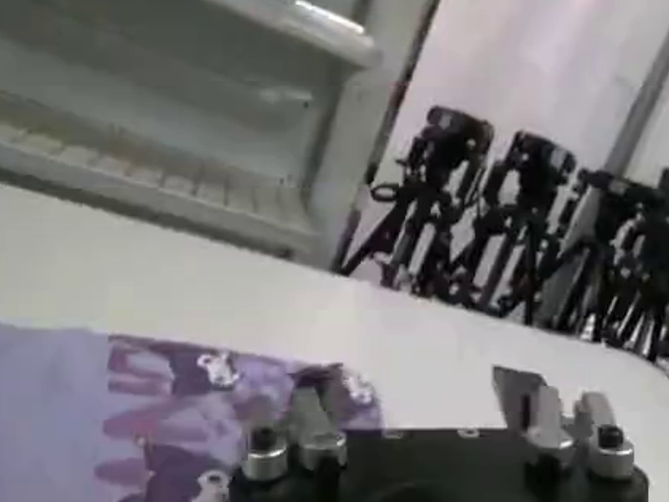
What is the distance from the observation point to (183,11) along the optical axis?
3.854 feet

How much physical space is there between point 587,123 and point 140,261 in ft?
5.534

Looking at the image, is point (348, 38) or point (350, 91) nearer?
point (348, 38)

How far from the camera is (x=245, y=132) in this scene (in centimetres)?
128.1

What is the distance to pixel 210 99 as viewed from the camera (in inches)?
48.89

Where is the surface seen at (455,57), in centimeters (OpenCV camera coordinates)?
(36.4, -57.9, 154.4)

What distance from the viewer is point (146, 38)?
1181mm

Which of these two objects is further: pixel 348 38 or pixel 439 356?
pixel 348 38

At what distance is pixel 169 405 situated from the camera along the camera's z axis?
0.261 m

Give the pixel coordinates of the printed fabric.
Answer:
[24, 423]

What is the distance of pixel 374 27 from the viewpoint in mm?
1122

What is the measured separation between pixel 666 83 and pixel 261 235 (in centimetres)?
156.9

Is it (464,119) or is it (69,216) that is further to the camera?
(464,119)

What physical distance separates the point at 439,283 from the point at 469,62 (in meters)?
0.761

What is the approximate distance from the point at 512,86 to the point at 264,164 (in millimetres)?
855

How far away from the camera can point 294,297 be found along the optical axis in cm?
51.3

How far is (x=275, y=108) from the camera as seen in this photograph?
1273mm

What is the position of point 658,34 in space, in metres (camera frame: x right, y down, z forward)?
(1.101, -0.739, 1.669)
